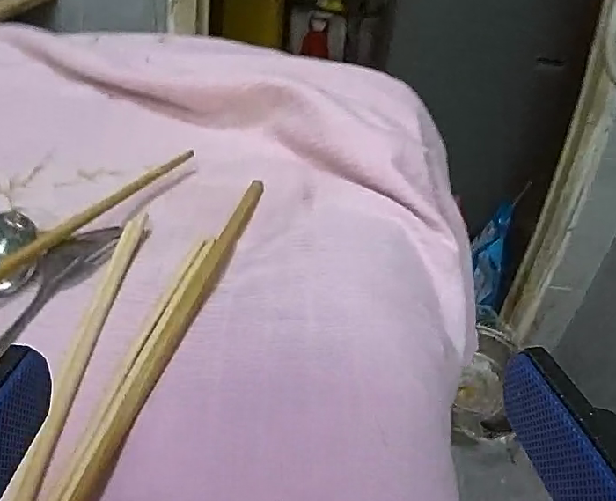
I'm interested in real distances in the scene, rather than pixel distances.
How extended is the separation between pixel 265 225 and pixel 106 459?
0.515 feet

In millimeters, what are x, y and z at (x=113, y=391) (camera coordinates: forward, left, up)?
(195, 73, -56)

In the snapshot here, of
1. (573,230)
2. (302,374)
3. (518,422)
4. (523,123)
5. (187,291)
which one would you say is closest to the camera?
(518,422)

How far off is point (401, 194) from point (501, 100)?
1.02m

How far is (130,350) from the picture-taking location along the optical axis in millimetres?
213

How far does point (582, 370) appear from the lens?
3.226 ft

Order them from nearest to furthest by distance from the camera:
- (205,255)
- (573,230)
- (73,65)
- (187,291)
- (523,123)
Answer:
(187,291)
(205,255)
(73,65)
(573,230)
(523,123)

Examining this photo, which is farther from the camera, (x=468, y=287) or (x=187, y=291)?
(x=468, y=287)

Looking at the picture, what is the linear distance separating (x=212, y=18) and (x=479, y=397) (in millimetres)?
861

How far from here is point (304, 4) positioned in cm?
183.6

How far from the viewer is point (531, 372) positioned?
0.10 meters

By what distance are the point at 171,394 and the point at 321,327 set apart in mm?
70

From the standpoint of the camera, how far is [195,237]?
11.05 inches

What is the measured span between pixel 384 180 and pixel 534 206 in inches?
35.32

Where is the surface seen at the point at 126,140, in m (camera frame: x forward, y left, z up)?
(0.350, 0.124, 0.074)

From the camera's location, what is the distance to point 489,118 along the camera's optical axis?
1228mm

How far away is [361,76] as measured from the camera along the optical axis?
451 mm

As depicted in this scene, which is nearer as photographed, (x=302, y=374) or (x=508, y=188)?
(x=302, y=374)

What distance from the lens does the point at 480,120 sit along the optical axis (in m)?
1.23

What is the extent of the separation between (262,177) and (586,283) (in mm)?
908

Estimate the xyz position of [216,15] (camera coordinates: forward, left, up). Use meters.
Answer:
(0.893, 0.160, 0.417)

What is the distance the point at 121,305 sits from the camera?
234 mm

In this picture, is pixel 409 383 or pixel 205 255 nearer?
pixel 409 383
